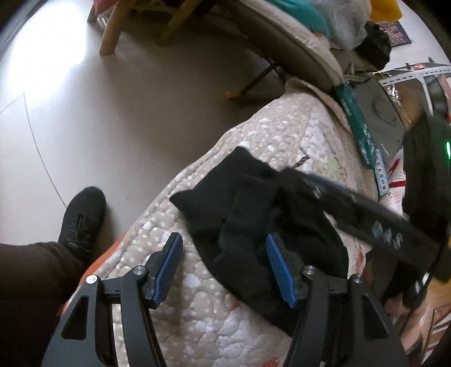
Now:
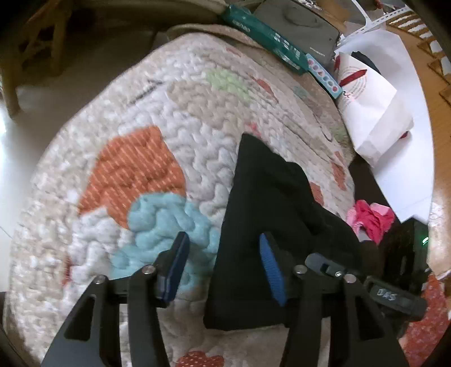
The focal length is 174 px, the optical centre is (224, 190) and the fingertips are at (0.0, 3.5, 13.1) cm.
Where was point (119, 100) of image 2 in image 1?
[282, 156]
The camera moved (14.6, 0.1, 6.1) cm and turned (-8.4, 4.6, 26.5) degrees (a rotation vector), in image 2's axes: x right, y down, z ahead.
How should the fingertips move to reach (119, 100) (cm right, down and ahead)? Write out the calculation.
Match in image 1: (282, 156)
Lens distortion: too large to triangulate
Depth ≈ 15.1 cm
Right of the camera ≈ -12.0 cm
Down from the camera ≈ -10.2 cm
Offset = (right, down, depth) - fingertips = (-12.0, -10.2, 15.1) - (0.0, 3.5, 13.1) = (-12.0, -13.7, 2.0) cm
Between the fingers? no
